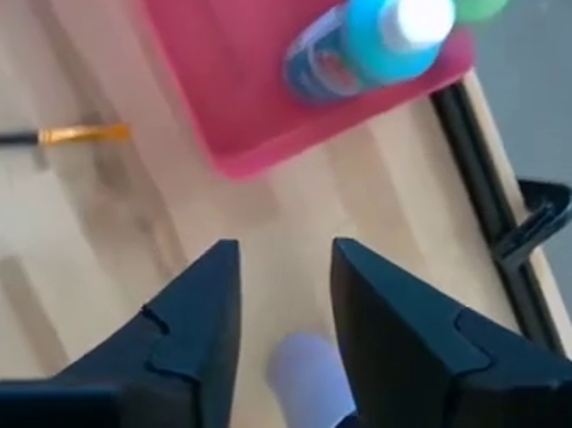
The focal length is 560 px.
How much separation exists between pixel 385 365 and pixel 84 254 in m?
0.32

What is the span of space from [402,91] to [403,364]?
30.7 centimetres

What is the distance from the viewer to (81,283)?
1.224 ft

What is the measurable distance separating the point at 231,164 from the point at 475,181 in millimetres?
194

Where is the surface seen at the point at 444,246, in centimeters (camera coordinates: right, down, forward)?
(12.1, 2.4, 44.2)

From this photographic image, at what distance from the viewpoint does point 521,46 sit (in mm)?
1390

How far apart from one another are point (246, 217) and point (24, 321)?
0.17 metres

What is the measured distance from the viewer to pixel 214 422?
0.07 metres

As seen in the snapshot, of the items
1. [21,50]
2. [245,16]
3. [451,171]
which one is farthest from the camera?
[451,171]

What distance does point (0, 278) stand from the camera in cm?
35.9

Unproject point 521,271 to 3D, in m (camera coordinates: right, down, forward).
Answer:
(0.178, 0.043, 0.441)

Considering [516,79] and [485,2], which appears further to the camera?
[516,79]

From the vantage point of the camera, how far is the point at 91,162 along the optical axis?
1.201 ft

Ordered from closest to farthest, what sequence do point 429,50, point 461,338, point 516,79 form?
point 461,338 < point 429,50 < point 516,79

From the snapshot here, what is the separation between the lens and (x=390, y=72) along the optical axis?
0.27m

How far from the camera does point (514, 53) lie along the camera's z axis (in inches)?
54.61

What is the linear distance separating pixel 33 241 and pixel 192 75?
15.5 cm

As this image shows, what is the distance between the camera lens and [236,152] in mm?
390

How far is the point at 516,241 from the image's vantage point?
1.388ft

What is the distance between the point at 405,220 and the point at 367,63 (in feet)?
0.61

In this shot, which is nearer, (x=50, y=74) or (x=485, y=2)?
(x=485, y=2)

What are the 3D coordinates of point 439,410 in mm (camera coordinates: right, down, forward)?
(18, 23, 69)

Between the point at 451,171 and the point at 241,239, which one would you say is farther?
the point at 451,171
